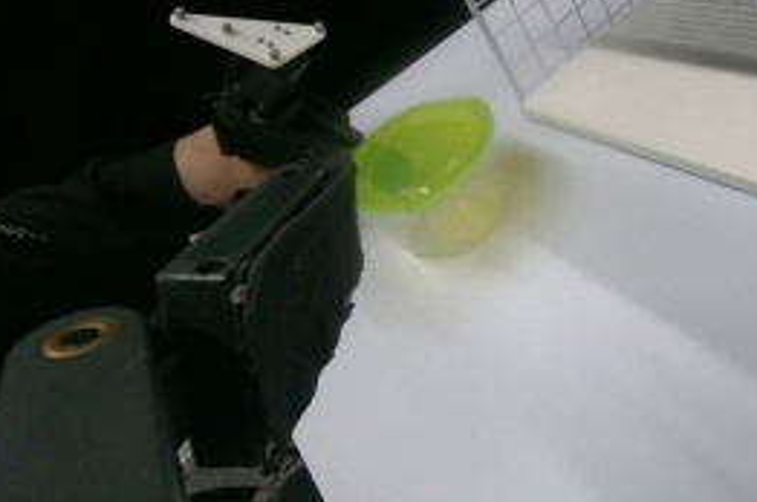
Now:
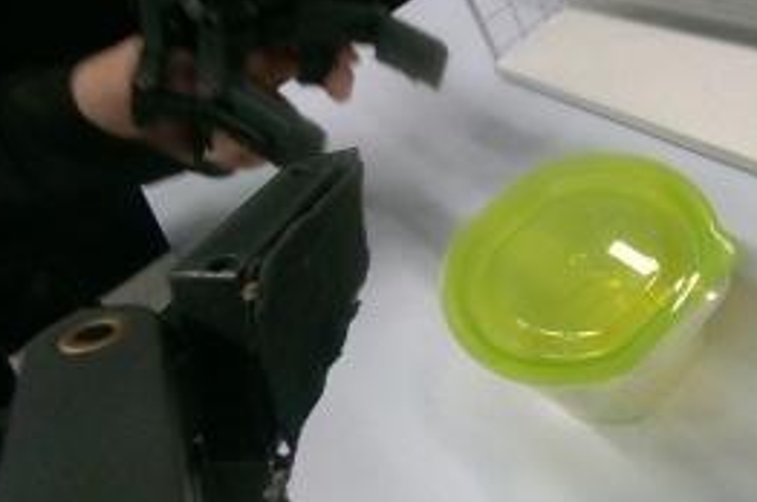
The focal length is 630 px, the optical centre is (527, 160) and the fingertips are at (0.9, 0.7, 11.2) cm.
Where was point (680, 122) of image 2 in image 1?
[703, 155]
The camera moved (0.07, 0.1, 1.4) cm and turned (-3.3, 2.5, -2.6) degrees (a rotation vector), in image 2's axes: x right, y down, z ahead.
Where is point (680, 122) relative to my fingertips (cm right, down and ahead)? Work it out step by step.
In image 1: (703, 155)
Lens distortion: small
With the camera's turn undone = (703, 155) rotated by (3.3, -2.5, 2.6) degrees = (675, 126)
Disparity in x = 675 - 680 = -5 px, too small to triangulate
Estimated depth: about 34.0 cm
Right of the camera = (x - centre x) * depth / focal length = (680 - 527) * 34.0 / 630 = 8.3 cm
Down from the camera = (y - centre y) * depth / focal length = (122 - 160) * 34.0 / 630 = -2.1 cm
From the fingertips = (right, down, depth) - fingertips = (8.3, -2.1, 34.0) - (0.9, 0.7, 11.2) = (7.4, -2.8, 22.8) cm
Between the fingers? no
